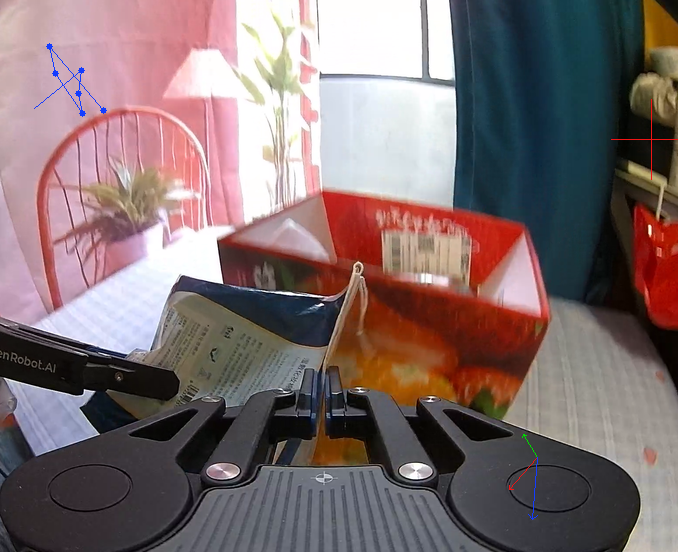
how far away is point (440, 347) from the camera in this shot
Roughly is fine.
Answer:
25 centimetres.
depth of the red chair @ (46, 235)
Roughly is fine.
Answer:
38 centimetres.
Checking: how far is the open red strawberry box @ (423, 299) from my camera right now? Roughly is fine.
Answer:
24 centimetres.
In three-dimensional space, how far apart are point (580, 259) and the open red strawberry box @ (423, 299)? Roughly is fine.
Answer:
42 centimetres.
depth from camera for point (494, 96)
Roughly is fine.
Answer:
43 centimetres.
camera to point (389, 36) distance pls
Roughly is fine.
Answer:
173 centimetres.
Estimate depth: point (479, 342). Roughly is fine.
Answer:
23 centimetres.
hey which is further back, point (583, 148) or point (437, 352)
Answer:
Point (583, 148).
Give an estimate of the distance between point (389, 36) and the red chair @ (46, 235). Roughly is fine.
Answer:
220 centimetres.
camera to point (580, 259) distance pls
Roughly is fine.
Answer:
45 centimetres.
